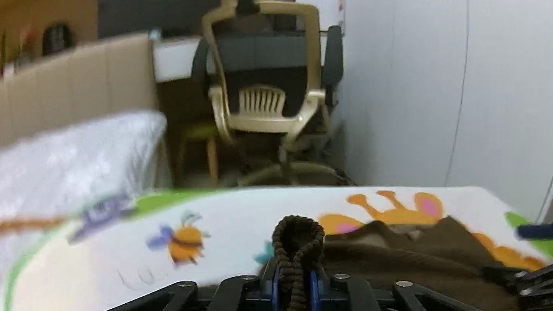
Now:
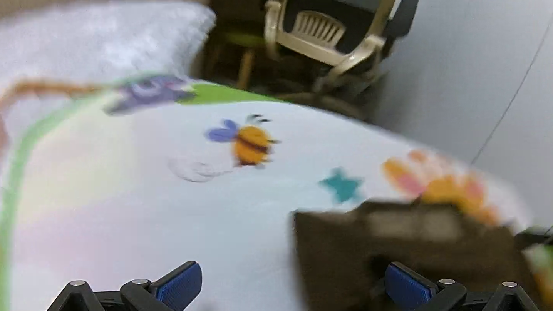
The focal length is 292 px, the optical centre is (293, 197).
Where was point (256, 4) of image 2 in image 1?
[201, 96]
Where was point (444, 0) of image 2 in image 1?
[370, 28]
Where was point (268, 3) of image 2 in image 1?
[211, 91]
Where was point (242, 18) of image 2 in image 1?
[195, 112]
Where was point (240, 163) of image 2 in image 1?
[179, 264]
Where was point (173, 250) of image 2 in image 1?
out of view
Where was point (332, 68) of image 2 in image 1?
[286, 135]
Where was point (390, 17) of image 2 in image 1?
[322, 65]
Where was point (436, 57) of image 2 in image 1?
[382, 87]
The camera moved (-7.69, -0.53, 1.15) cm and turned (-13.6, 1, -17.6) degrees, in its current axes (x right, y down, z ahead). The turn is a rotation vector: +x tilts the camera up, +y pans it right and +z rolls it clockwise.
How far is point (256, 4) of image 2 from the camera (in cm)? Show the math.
Match in image 1: (201, 96)
Lens distortion: too large to triangulate
Estimated depth ≈ 117.3 cm
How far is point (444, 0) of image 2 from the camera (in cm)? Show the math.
Match in image 1: (370, 28)
Lens distortion: too large to triangulate
Estimated depth ≈ 90.9 cm
